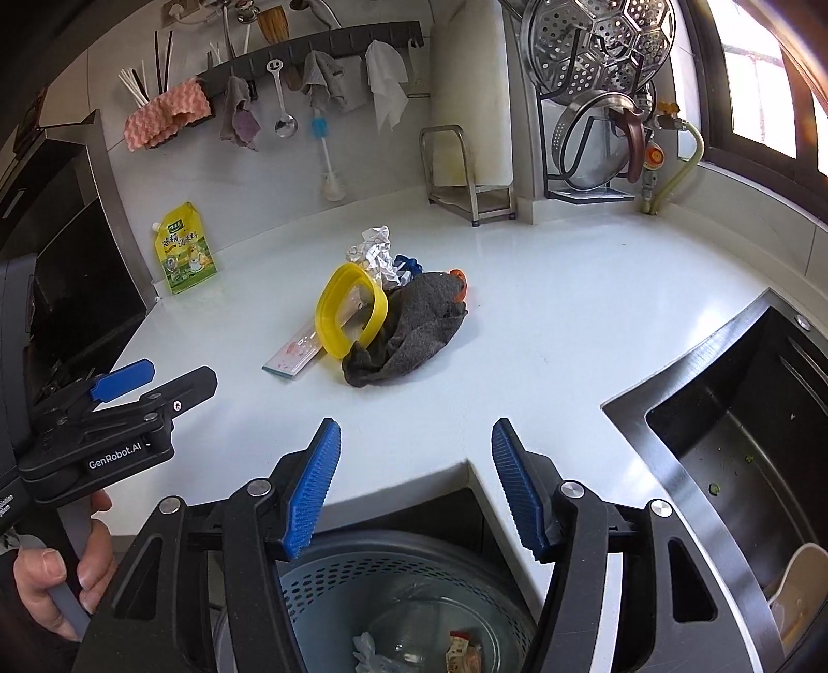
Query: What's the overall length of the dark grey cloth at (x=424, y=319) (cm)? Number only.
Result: 12.4
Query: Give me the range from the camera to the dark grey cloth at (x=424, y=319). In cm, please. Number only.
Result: 23.6
